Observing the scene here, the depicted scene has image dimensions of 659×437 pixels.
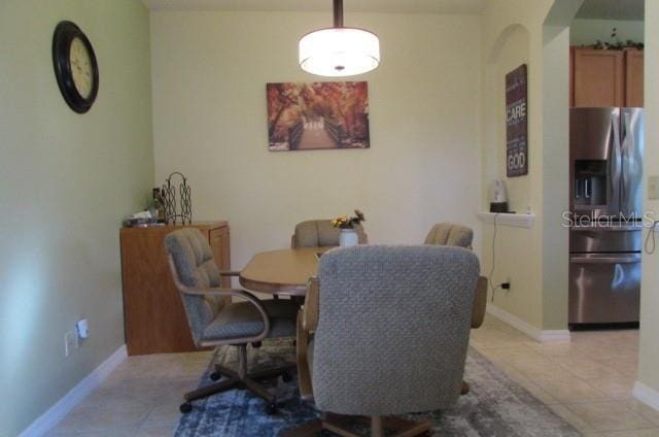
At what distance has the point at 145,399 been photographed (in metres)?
2.31

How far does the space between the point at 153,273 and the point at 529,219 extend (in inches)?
108

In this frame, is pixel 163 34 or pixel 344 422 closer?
pixel 344 422

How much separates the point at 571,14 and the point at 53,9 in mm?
3148

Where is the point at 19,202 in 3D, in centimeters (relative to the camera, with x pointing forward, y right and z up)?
(187, -137, 7)

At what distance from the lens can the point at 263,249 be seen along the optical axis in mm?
3873

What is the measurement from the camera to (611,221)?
10.5 feet

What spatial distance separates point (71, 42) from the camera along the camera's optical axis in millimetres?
2342

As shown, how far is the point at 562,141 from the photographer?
3.03 m

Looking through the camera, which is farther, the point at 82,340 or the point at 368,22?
the point at 368,22

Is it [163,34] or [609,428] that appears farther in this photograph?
[163,34]

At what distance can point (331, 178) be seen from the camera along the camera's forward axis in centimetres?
390

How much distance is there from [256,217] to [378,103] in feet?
5.02

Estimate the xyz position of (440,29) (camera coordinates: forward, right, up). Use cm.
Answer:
(394, 103, 175)

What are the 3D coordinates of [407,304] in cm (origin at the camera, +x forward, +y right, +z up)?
(126, 23, -25)

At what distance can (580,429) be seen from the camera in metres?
1.91

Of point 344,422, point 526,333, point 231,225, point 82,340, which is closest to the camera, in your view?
point 344,422

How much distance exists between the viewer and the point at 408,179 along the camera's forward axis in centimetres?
397

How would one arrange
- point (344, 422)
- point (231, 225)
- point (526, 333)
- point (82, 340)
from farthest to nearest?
point (231, 225), point (526, 333), point (82, 340), point (344, 422)

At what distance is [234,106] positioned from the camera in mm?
3789

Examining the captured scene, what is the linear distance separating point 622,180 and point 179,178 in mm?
3581

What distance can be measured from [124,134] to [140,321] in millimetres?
1342

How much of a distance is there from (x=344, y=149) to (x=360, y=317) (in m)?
2.78
